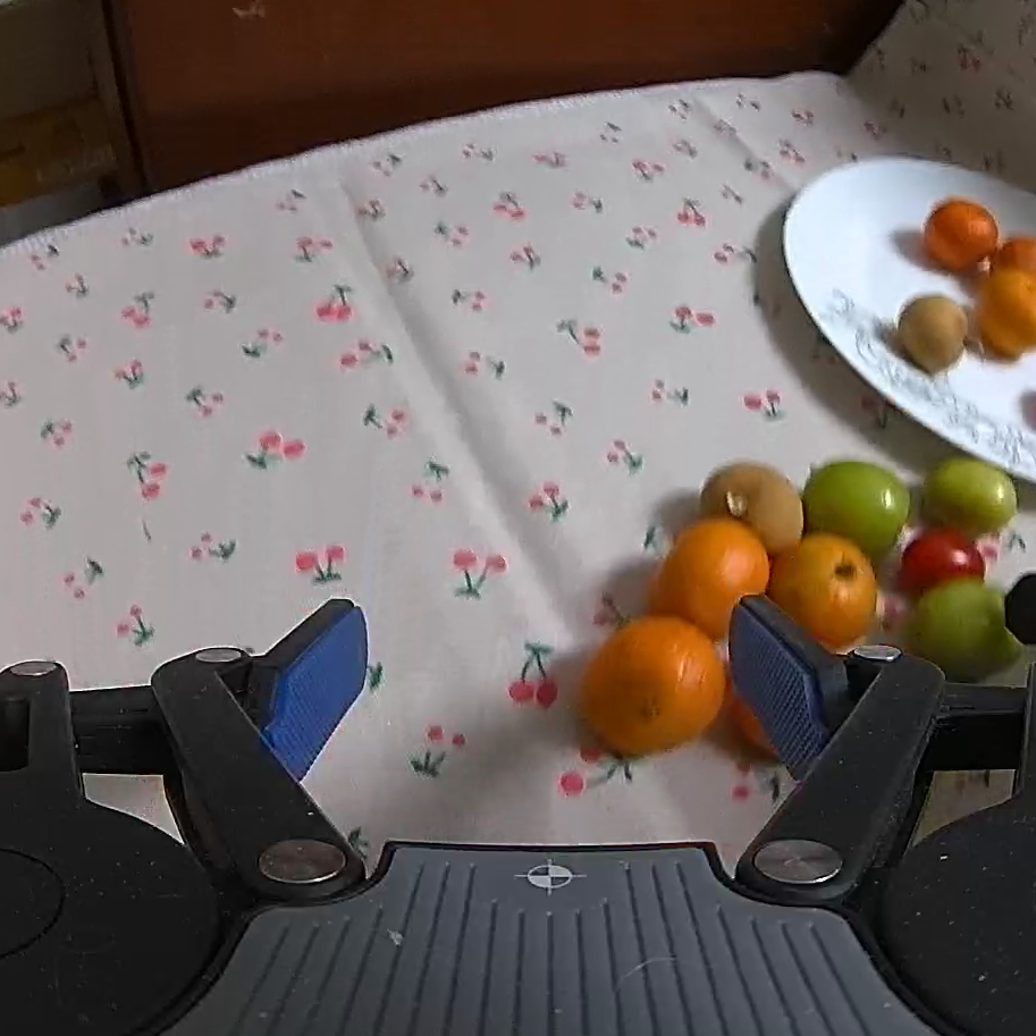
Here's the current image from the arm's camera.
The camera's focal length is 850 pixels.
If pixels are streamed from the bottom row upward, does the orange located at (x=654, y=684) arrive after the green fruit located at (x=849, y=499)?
no
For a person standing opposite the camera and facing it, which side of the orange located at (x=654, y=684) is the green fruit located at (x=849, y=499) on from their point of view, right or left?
left
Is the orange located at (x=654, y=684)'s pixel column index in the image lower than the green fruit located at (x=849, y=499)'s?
yes
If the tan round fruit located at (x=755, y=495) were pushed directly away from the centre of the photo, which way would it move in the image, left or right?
right
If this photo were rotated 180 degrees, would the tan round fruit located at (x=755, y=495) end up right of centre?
no
